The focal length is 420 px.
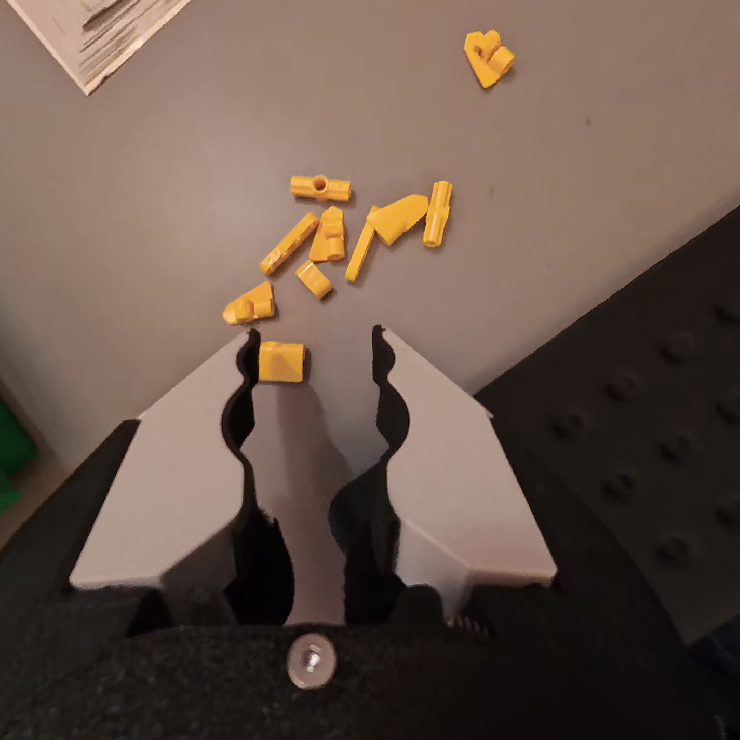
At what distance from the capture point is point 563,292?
174mm

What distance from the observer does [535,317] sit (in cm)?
17.4

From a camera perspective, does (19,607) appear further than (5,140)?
No

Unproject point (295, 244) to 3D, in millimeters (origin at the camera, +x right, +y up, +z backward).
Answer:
(-32, 51, -168)

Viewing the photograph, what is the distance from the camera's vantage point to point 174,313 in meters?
0.171

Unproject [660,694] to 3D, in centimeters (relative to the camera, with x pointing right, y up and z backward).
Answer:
(3.4, -3.9, -5.5)

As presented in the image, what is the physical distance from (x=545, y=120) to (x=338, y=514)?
0.175m

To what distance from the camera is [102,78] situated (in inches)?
6.82

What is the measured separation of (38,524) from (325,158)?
16.3 centimetres

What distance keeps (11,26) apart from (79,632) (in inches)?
10.29

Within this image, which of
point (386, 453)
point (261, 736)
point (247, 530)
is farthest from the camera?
point (386, 453)

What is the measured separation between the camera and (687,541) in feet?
0.474

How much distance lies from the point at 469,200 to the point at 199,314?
121mm

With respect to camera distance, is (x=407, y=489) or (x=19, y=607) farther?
(x=407, y=489)

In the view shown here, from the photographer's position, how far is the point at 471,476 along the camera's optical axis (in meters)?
0.082

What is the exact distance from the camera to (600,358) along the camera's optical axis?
154 mm

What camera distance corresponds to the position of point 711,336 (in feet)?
0.499
